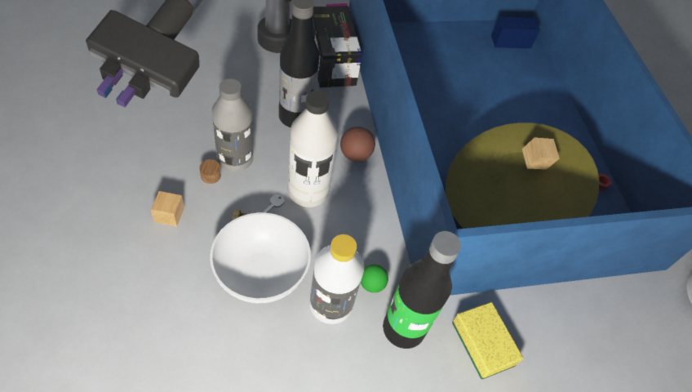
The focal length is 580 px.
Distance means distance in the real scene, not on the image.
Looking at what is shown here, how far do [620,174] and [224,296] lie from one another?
0.672m

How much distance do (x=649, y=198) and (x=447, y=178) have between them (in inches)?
12.39

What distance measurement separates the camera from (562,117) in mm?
1061

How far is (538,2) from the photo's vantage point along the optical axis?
117.9 cm

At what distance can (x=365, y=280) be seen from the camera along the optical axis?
79.6 cm

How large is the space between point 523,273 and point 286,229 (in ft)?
1.114

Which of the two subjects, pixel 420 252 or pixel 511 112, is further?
pixel 511 112

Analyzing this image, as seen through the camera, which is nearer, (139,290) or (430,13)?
(139,290)

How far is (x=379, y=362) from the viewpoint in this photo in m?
0.766

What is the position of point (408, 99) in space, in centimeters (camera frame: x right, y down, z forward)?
(8.7, -13.4, 80.8)

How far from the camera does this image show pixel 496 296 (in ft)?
2.755

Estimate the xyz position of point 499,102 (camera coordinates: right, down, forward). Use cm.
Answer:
(28.0, -17.1, 106.4)

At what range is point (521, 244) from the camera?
733 mm

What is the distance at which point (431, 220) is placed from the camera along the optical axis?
748 mm

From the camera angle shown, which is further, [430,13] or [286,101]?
[430,13]

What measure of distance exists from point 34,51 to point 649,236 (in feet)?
3.360

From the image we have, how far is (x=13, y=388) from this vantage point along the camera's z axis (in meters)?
0.697

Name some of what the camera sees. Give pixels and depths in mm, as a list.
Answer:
- bowl (260, 257): 829 mm
- bottle (232, 127): 828 mm
